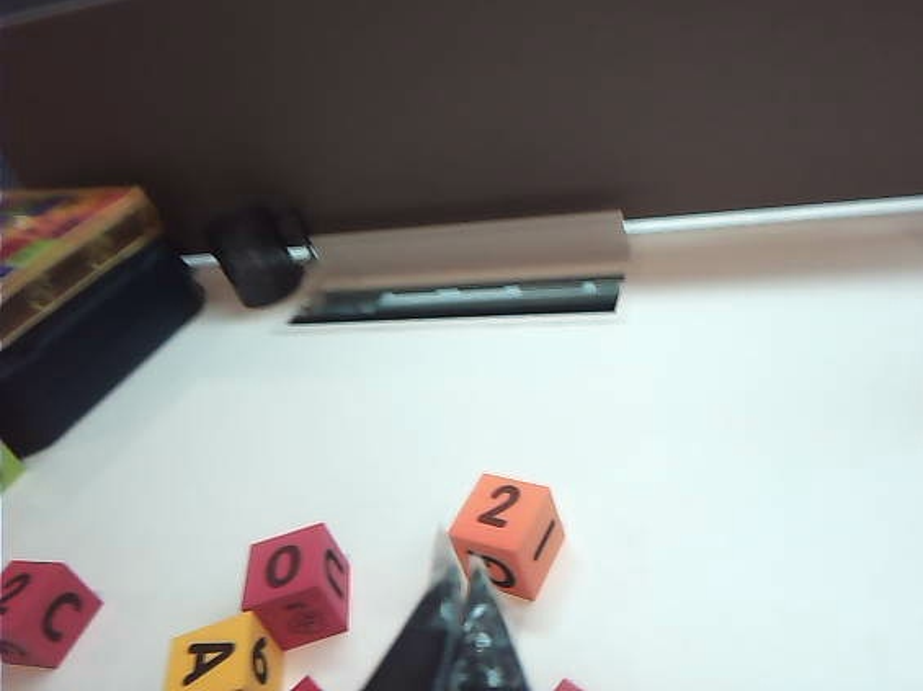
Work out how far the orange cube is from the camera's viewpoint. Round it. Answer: 45 centimetres
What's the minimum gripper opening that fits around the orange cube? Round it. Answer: 7 centimetres
